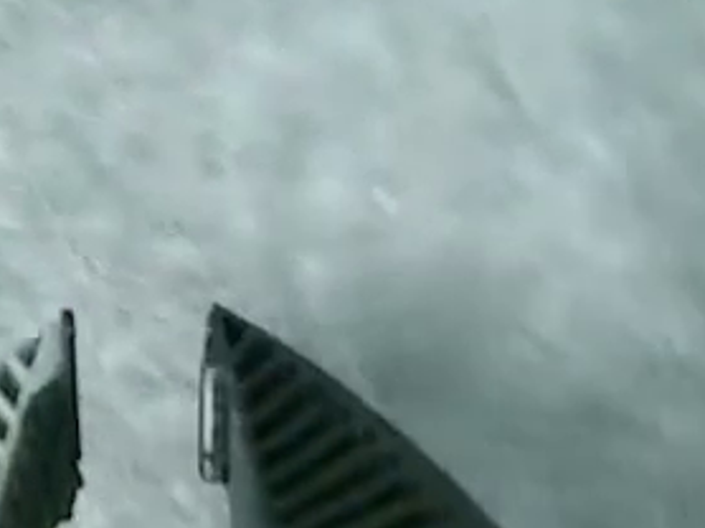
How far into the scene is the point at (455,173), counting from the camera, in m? About 0.179 meters from the camera.
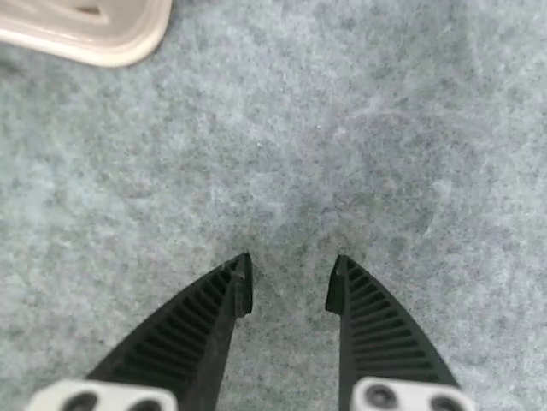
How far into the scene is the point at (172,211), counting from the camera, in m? About 0.126 meters from the camera.
